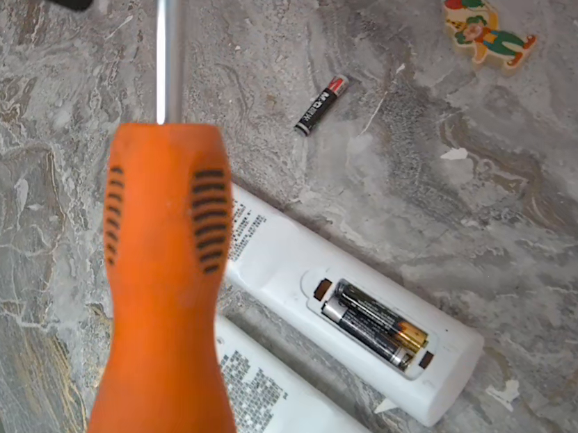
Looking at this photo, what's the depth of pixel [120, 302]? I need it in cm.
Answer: 8 cm
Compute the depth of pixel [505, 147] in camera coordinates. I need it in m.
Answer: 0.30 m
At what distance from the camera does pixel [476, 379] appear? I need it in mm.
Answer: 268 mm
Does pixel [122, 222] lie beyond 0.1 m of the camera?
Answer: no
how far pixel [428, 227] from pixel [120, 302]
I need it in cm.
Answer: 24 cm
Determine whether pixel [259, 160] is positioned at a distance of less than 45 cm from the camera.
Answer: yes
